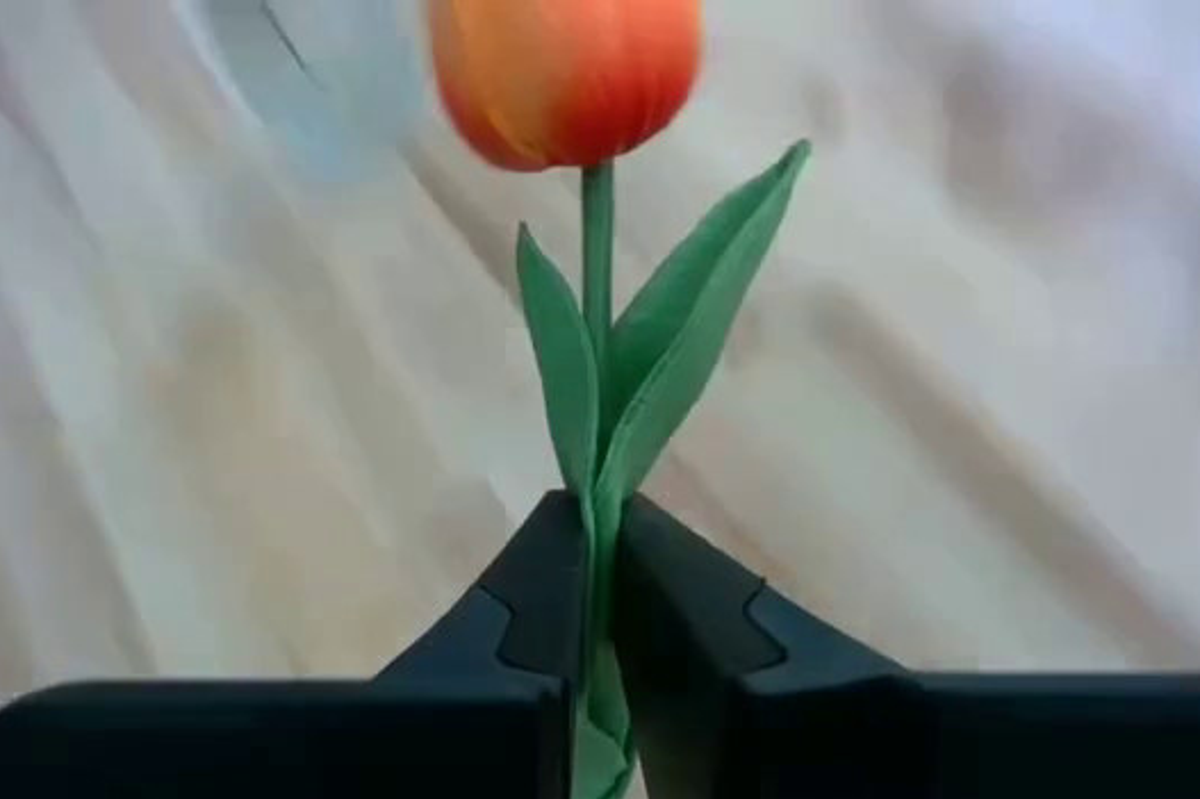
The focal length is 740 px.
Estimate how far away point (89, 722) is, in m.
0.034
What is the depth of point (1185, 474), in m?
0.192
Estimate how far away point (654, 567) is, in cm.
7.9
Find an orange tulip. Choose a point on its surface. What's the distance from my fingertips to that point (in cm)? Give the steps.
Where the fingertips would meet: at (608, 530), depth: about 10.9 cm
Orange tulip: at (565, 73), depth: about 8.1 cm
Forward = object depth - fingertip depth = 8.1 - 10.9 = -2.8 cm
Right of the fingertips: about -0.7 cm
Down from the fingertips: about -5.5 cm
Distance = sqrt(forward^2 + right^2 + down^2) = sqrt((-2.8)^2 + (-0.7)^2 + (-5.5)^2) = 6.2 cm
